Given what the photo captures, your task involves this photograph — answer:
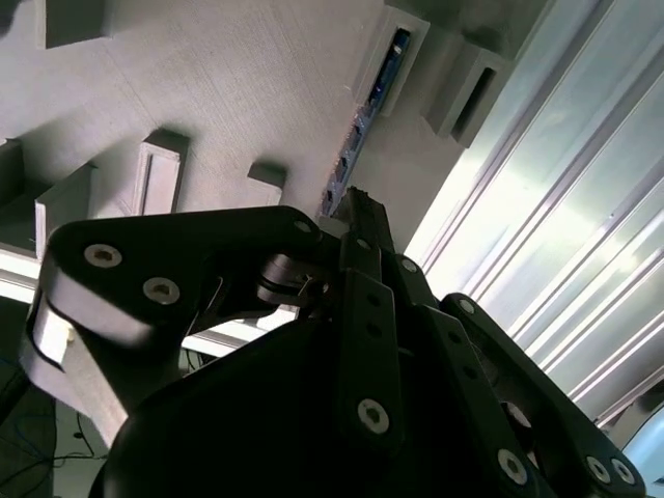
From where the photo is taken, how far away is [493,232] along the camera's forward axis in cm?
22.1

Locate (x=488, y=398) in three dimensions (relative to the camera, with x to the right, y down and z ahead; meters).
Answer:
(0.031, 0.030, 0.080)

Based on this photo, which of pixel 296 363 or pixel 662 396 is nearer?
pixel 296 363

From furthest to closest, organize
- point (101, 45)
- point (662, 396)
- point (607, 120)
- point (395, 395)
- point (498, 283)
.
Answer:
point (662, 396) > point (498, 283) > point (607, 120) > point (101, 45) > point (395, 395)

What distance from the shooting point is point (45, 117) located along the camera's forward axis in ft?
0.599

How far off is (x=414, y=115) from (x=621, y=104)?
0.095 meters

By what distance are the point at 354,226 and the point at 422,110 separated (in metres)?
0.079

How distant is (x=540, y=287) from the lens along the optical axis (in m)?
0.242

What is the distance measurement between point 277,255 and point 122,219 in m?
0.038

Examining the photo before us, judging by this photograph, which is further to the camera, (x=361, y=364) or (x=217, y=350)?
(x=217, y=350)

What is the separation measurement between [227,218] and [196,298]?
0.032 metres

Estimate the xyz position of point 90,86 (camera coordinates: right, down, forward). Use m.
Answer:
(-0.103, -0.068, 0.175)

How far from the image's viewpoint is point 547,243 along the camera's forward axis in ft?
0.736

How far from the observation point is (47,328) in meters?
0.079

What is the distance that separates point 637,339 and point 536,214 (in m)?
0.129

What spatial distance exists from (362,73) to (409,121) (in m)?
0.037

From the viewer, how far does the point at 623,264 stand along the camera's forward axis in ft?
0.760

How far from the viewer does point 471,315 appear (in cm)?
11.8

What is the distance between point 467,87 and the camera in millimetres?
152

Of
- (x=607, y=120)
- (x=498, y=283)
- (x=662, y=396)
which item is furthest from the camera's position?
(x=662, y=396)

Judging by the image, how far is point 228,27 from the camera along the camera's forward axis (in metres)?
0.163

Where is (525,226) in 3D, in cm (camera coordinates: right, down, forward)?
(10.4, -1.0, 21.9)

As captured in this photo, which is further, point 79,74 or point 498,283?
point 498,283
